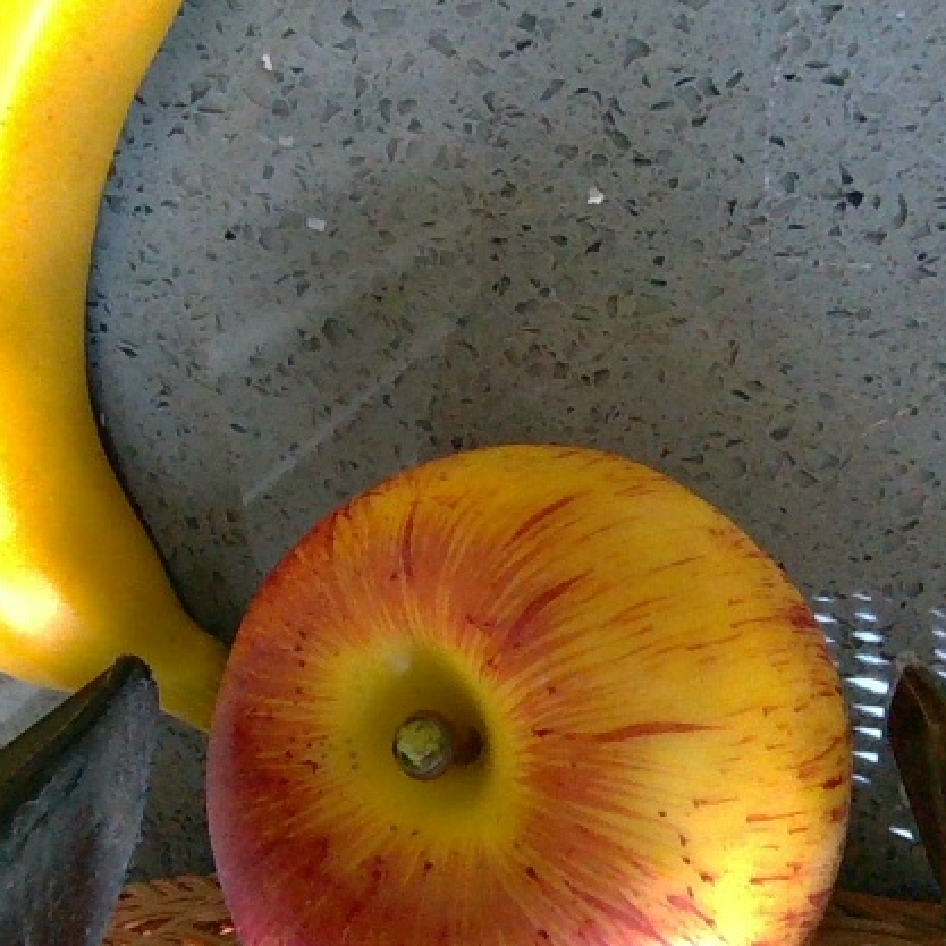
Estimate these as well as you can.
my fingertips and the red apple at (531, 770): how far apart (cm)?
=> 1.8 cm
